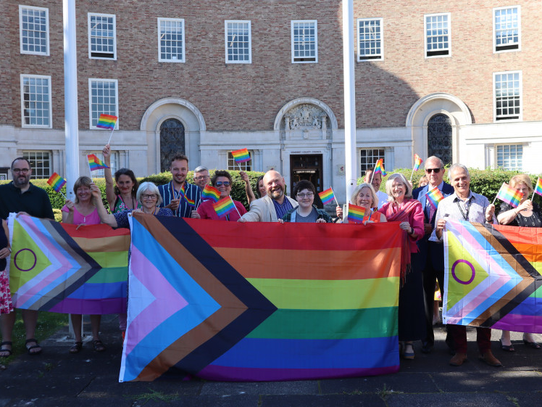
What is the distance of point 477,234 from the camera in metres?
5.97

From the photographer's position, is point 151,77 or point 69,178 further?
point 151,77

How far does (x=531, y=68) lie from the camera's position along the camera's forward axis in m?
26.1

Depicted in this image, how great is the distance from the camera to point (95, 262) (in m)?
6.65

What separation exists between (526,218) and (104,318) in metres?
6.15

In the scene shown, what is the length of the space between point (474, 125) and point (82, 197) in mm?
23607

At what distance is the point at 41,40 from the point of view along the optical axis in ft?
86.6

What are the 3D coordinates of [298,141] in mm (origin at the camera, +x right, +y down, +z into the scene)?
(1397, -3067, 28247)

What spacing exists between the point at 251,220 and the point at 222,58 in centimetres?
2287

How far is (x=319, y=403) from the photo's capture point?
4958 millimetres

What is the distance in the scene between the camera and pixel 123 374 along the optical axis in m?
5.48

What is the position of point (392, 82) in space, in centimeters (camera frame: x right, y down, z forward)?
(590, -588, 2733)

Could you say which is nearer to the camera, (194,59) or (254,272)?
(254,272)

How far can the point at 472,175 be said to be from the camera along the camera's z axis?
1422 centimetres

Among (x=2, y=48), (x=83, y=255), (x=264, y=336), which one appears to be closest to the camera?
(x=264, y=336)

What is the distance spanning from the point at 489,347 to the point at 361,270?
1687 millimetres

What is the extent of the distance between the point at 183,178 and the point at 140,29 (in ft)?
72.0

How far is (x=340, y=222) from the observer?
248 inches

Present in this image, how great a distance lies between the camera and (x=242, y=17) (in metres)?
27.7

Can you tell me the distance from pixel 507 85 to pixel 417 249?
23.2 metres

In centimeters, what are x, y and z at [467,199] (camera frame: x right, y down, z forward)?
(220, -5, 629)

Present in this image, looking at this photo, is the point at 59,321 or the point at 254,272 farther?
the point at 59,321

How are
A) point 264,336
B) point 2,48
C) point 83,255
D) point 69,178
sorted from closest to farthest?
point 264,336 → point 83,255 → point 69,178 → point 2,48
